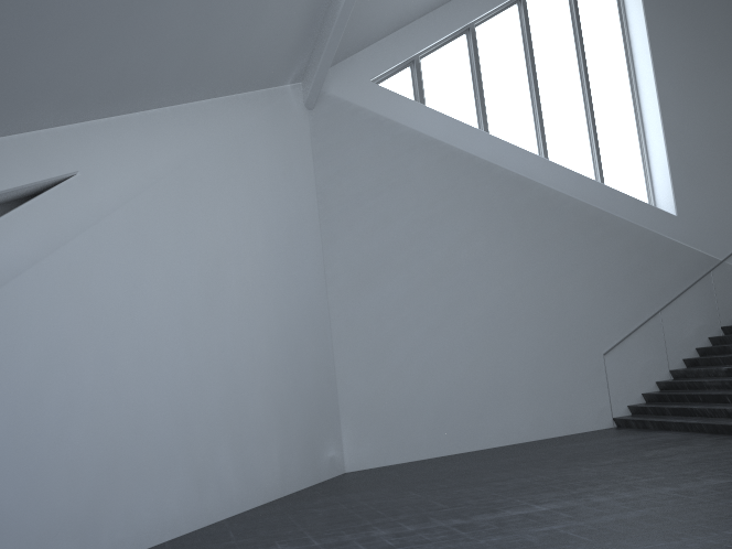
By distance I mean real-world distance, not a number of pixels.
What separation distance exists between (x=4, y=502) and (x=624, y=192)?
14.0m

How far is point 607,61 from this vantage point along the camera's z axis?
1920 cm

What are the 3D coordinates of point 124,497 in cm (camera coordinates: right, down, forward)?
(-227, 209, 937)

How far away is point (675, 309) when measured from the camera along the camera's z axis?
18.3 meters

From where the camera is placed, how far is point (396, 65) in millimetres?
16334

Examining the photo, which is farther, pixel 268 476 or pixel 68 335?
pixel 268 476

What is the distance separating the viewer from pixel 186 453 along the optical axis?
1053cm

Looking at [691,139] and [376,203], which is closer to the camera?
[376,203]

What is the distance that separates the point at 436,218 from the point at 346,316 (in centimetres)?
236

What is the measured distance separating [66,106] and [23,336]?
2.40 meters

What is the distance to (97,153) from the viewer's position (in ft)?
32.5

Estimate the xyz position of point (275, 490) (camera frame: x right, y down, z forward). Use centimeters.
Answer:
(-113, 268, 1240)

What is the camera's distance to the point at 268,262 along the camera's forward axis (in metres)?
13.1

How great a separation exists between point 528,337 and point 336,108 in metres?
5.04

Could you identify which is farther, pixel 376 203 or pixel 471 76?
pixel 471 76

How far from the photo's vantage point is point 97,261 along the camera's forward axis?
943 cm

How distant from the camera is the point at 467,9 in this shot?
17.0 metres

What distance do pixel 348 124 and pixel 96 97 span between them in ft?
20.5

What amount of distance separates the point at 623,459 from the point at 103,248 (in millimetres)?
6937

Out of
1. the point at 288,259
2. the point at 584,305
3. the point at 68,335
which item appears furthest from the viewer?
the point at 584,305

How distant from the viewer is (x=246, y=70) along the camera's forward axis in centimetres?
1280

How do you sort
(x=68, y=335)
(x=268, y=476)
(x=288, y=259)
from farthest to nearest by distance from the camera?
1. (x=288, y=259)
2. (x=268, y=476)
3. (x=68, y=335)

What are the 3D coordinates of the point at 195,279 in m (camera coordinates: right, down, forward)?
(-1.94, 0.05, 11.19)
